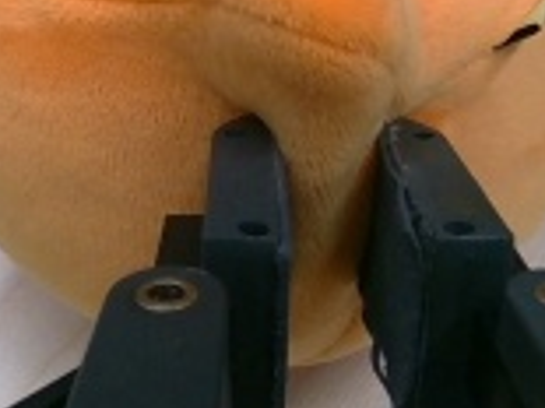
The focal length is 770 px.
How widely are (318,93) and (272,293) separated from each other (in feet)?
0.09

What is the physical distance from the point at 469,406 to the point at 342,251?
2.7 cm

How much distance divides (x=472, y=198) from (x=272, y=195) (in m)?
0.02

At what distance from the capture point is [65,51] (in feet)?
0.31

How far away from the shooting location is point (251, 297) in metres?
0.08

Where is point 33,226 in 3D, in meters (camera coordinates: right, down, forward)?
(-0.035, 0.003, 0.112)

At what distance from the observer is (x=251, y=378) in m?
0.08

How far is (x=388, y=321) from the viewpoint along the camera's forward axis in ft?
0.29

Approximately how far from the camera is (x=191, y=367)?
6.2 centimetres

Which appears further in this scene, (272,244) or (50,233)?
(50,233)

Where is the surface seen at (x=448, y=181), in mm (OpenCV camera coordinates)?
(19, -3, 85)

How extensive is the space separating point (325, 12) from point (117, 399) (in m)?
0.05

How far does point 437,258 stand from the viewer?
0.07m

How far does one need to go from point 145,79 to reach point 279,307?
0.117 feet

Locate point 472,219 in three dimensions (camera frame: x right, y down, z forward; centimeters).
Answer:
(2.0, 0.1, 7.8)

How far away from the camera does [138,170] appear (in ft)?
0.33

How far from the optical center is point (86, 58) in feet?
0.31

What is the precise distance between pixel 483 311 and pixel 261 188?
2.6 cm

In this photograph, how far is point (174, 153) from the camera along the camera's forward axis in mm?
99
